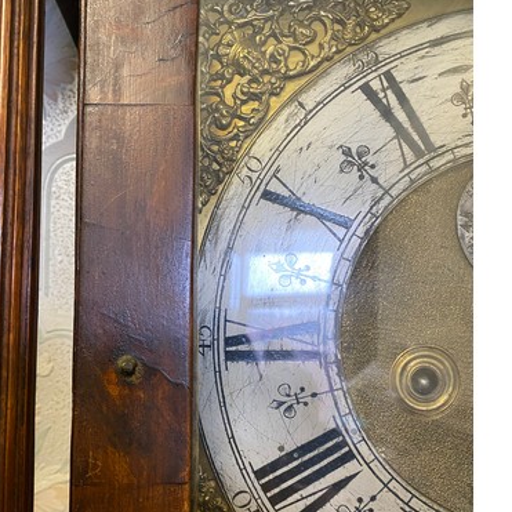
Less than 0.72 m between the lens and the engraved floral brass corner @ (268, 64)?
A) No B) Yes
B

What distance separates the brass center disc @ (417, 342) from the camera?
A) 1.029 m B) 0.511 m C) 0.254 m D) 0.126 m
B

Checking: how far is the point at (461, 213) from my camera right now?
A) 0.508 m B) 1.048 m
A

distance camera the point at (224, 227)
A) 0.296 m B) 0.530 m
B

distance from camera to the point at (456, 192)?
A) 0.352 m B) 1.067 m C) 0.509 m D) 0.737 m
C

